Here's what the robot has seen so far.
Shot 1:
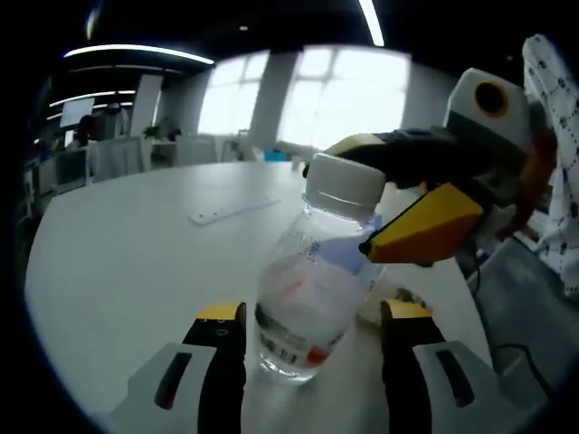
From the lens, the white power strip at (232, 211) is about 43.3 centimetres away.
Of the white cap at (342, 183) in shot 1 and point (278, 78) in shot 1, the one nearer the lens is the white cap at (342, 183) in shot 1.
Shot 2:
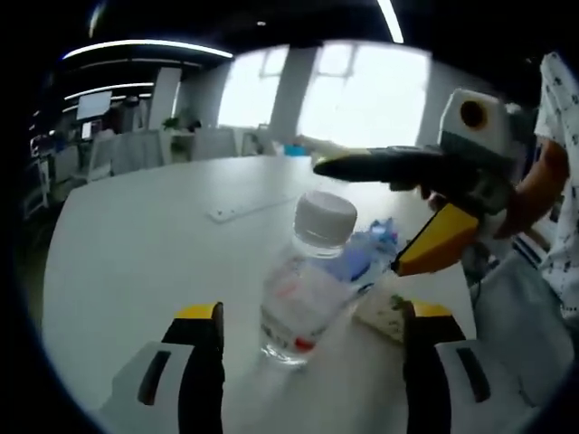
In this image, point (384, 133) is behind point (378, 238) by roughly 175.1 centimetres.
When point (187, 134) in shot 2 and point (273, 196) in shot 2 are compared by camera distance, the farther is point (187, 134) in shot 2.
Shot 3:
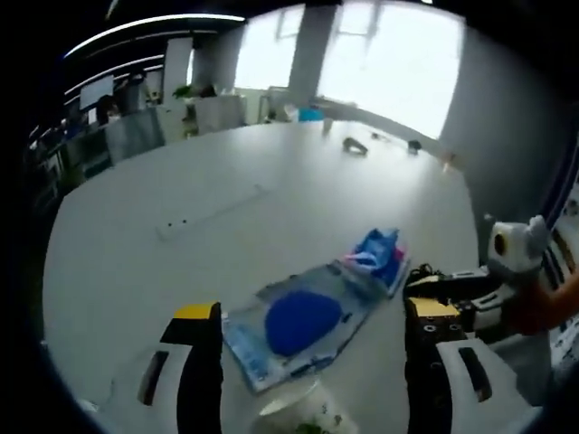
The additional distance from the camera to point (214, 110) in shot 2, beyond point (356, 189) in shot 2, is 260.4 centimetres.
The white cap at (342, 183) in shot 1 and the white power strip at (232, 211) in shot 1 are 41.1 centimetres apart.
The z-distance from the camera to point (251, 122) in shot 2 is 319.0 centimetres.
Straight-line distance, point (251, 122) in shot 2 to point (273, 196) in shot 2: 332.6 centimetres.
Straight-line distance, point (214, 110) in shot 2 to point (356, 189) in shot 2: 430.7 centimetres.
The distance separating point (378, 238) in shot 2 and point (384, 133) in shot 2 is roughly 228.3 centimetres.
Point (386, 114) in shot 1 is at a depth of 205.4 centimetres.
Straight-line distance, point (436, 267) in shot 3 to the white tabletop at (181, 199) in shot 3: 61.3 centimetres.
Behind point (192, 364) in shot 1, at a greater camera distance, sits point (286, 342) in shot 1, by 4.6 centimetres.
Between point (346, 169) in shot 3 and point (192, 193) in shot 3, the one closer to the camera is point (192, 193) in shot 3.
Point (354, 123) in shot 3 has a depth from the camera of 161.1 centimetres.
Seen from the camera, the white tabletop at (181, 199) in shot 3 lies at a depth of 38.2 centimetres.
